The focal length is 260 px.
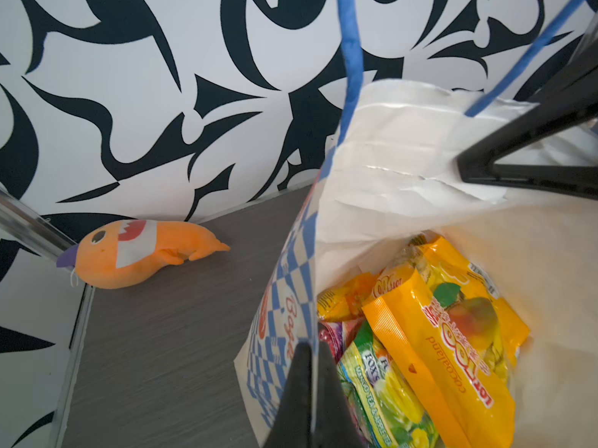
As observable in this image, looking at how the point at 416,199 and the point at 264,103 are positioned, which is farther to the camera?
the point at 264,103

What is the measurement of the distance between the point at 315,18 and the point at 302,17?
0.02m

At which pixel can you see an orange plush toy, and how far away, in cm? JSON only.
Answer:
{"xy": [141, 251], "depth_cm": 41.8}

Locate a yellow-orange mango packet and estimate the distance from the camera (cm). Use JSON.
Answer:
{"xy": [450, 341], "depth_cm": 21.7}

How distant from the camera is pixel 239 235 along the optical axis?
498 millimetres

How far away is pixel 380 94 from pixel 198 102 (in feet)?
1.27

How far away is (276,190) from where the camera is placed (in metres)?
0.58

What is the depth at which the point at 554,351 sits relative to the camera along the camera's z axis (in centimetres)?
22.9

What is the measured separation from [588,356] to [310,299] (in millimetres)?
281

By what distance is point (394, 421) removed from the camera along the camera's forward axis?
0.23 m

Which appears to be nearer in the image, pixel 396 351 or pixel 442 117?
pixel 442 117

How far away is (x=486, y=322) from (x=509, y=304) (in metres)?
0.04

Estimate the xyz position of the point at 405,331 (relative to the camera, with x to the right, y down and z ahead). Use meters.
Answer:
(0.095, 0.089, 0.227)

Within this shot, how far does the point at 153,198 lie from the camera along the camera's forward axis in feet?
1.65

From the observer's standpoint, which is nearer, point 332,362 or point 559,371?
point 332,362

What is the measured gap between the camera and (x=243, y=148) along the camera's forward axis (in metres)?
0.49

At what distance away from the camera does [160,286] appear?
0.46 metres

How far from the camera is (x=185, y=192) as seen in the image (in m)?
0.52

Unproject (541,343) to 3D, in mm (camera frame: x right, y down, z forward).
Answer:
(235, 109, 240)
